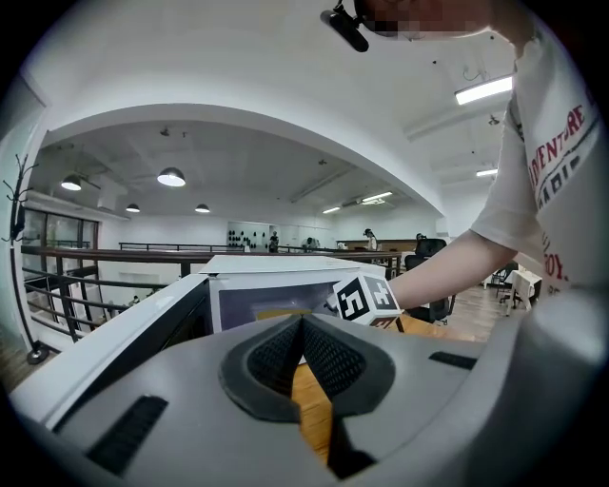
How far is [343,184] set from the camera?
4386 millimetres

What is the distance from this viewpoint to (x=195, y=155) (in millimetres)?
2741

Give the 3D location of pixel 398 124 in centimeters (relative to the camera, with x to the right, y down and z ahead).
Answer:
(179.1, -224.8, 191.5)

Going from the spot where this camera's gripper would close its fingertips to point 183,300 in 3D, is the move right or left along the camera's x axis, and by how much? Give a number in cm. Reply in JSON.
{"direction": "left", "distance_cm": 11.9}

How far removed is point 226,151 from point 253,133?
92.7 cm

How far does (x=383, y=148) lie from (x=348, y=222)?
428.1 cm

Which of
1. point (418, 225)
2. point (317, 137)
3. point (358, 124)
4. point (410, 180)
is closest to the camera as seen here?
point (317, 137)

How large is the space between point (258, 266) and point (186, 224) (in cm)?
581.0

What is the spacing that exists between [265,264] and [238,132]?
3259 mm

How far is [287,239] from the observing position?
19.244 feet

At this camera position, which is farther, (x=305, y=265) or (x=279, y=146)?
(x=279, y=146)

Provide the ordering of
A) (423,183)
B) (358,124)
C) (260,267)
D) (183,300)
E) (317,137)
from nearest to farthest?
(183,300) → (260,267) → (317,137) → (358,124) → (423,183)

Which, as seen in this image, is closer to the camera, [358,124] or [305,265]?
[305,265]

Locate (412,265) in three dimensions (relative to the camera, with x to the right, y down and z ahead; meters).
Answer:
(1.105, 0.221, 1.228)

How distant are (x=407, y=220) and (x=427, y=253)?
396.3 cm

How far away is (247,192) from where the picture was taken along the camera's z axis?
5.11m

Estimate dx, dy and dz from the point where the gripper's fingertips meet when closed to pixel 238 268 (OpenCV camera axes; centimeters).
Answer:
(-12.4, -0.8, 13.6)

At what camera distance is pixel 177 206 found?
13.179 feet

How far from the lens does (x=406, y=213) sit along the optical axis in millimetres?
4203

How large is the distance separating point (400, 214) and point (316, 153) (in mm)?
3507

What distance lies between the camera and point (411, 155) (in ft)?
7.07

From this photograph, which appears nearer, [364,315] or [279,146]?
[364,315]

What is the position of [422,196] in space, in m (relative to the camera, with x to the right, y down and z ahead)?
(2.427, -0.960, 2.315)

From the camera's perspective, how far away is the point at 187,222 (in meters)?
4.37

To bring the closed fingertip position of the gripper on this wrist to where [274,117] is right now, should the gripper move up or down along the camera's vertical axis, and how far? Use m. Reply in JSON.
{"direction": "up", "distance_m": 1.103}

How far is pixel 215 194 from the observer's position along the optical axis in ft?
15.08

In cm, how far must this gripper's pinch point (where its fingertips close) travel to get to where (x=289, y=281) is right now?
16.2
